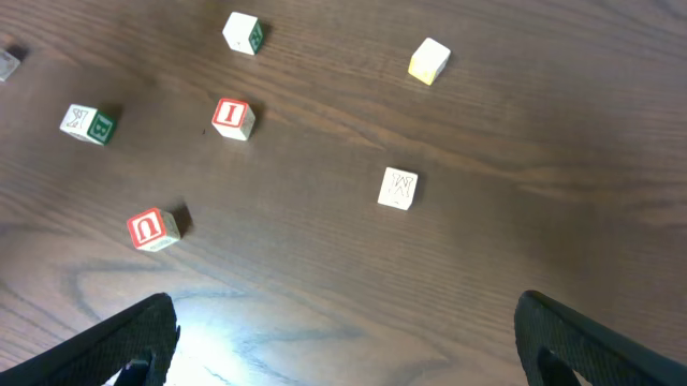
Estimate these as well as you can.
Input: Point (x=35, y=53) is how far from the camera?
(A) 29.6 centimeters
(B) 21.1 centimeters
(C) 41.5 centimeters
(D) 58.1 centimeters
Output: (C) 41.5 centimeters
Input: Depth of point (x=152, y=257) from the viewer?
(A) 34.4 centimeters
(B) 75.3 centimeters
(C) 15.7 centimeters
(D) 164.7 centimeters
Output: (A) 34.4 centimeters
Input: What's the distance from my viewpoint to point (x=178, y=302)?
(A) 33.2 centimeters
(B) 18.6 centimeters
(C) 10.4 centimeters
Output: (A) 33.2 centimeters
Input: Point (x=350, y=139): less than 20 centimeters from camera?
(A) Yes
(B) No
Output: (B) No
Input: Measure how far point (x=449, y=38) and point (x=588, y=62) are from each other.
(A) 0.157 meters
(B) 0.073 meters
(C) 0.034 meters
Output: (A) 0.157 meters
